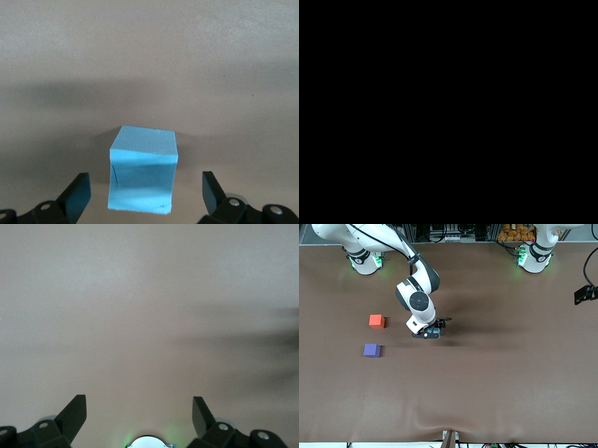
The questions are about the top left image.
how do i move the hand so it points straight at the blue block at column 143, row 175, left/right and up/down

It needs 3 millimeters to the left and 0 millimeters up.

